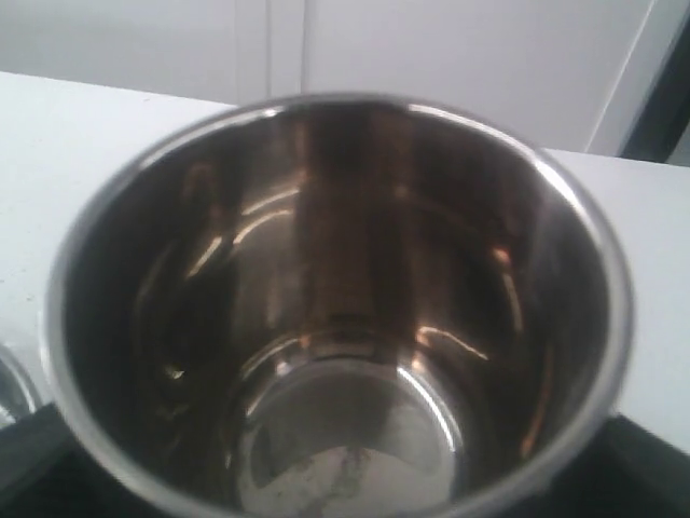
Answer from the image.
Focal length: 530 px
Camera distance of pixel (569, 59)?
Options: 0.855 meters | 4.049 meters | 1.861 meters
0.855 meters
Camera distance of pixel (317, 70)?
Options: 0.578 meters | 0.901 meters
0.901 meters
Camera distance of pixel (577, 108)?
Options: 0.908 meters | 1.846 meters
0.908 meters
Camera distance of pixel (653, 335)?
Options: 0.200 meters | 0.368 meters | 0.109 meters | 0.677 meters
0.368 meters
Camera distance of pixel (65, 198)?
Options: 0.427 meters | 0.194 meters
0.427 meters
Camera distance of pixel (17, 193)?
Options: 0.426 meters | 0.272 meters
0.426 meters
